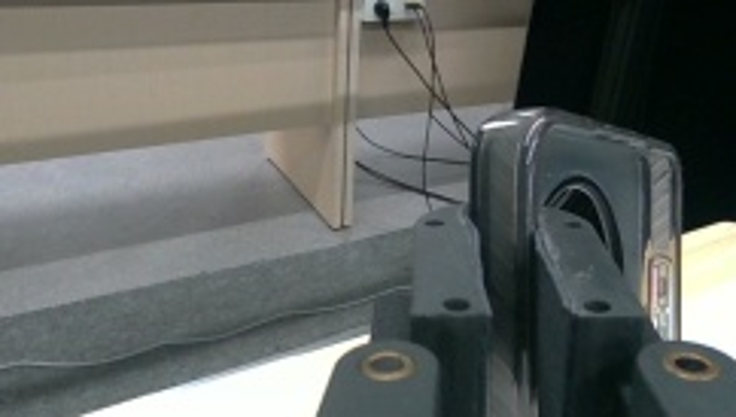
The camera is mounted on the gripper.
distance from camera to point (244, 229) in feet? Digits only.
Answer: 6.3
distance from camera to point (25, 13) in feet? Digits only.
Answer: 4.5
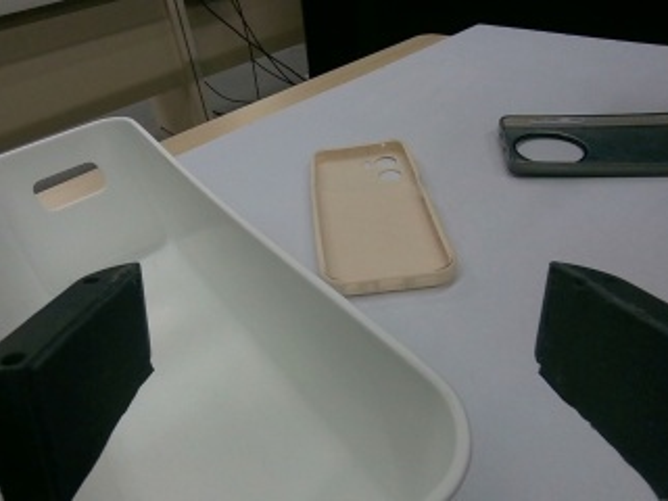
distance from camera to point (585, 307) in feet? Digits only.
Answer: 0.3
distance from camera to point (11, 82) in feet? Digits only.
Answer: 4.3
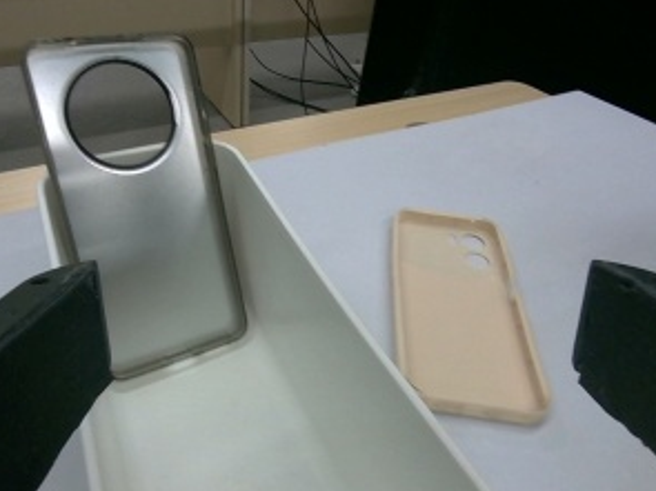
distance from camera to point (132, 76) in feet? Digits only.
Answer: 6.9
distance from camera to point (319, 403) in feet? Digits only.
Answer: 0.7
